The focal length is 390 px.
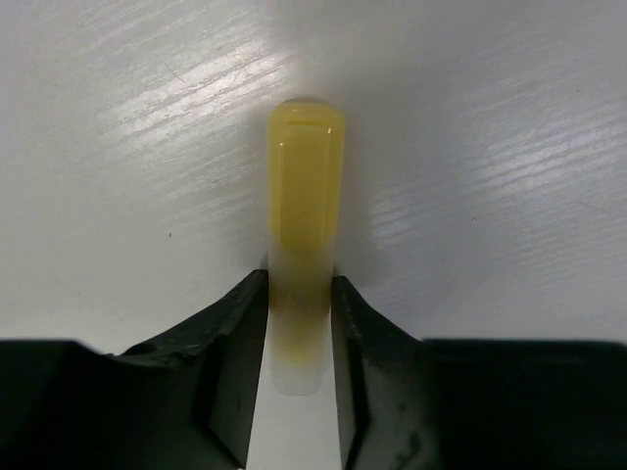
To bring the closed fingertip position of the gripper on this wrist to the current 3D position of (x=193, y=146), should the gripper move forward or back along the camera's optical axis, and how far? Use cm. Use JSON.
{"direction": "back", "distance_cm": 2.1}

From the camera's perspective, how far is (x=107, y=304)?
159 millimetres

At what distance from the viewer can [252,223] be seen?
141 mm

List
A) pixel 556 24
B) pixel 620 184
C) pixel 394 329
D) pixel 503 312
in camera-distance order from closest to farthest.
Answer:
pixel 394 329 → pixel 556 24 → pixel 620 184 → pixel 503 312

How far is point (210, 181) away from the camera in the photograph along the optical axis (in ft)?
0.441

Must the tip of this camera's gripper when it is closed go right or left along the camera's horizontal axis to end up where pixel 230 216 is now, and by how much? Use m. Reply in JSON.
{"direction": "left", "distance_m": 0.024}

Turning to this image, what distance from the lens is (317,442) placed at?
0.197 m

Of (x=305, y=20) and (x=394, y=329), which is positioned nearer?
(x=394, y=329)

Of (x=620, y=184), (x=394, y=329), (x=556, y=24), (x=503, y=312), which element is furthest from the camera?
(x=503, y=312)

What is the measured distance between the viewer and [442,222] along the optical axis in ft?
0.460

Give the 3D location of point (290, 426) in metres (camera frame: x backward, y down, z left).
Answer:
(-0.192, 0.094, 0.012)

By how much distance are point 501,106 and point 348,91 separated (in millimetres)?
49

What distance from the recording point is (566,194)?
0.442 feet

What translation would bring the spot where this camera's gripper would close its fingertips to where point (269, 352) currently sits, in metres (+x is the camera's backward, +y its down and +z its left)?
(-0.009, 0.030, 0.012)

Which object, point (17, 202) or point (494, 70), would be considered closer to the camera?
point (494, 70)

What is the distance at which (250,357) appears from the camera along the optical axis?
105 mm

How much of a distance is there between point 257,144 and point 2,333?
143mm

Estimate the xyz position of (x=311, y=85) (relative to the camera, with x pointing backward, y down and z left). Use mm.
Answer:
(-120, -48, 1)

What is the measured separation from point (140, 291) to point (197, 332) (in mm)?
83

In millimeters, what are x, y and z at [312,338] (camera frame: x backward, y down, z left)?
(-147, 38, 1)

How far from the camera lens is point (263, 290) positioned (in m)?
0.131

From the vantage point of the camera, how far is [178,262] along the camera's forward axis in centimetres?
14.9

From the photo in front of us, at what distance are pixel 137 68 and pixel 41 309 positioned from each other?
11.1 centimetres

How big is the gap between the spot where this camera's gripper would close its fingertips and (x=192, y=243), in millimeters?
43

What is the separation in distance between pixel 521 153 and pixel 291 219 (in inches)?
3.17

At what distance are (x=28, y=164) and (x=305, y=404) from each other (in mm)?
151

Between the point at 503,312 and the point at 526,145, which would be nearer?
the point at 526,145
